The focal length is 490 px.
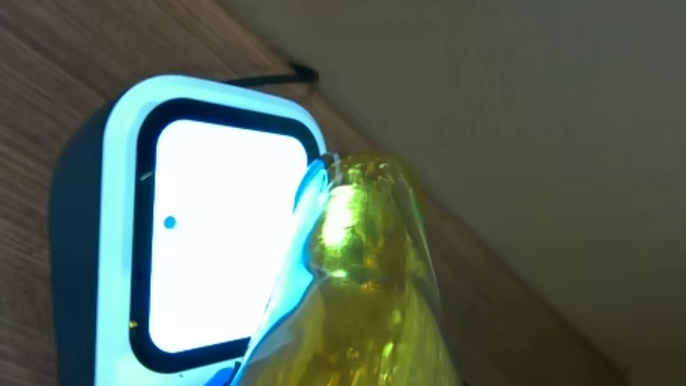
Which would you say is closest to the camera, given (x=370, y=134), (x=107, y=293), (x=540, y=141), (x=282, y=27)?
(x=107, y=293)

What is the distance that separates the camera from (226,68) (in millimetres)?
279

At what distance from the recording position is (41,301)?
18.4cm

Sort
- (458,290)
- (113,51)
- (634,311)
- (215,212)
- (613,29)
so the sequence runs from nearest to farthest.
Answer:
(215,212), (113,51), (613,29), (458,290), (634,311)

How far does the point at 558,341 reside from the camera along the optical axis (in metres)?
0.539

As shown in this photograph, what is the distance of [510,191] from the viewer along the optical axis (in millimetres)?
388

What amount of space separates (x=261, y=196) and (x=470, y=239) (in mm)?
305

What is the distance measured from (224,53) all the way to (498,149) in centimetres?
19.6

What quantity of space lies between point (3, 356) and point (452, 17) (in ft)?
0.845

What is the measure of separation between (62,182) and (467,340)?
330 mm

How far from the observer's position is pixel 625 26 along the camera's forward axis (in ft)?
0.829

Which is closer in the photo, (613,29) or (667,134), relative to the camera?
(613,29)

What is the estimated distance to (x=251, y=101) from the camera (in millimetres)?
168

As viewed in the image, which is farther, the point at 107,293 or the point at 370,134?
the point at 370,134

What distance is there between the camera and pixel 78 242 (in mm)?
155

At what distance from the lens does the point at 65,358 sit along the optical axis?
0.536ft

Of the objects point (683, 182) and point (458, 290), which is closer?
point (683, 182)

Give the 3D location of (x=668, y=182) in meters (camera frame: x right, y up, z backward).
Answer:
(0.227, 0.007, -0.341)

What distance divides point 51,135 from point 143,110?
3.44 inches

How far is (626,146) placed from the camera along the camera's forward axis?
1.057 ft

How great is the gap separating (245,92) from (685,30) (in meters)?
0.225

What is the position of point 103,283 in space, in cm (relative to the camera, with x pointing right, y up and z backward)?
(-6.9, -2.6, -13.7)

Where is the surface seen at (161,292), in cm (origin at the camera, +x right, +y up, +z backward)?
(-5.6, -3.1, -14.9)
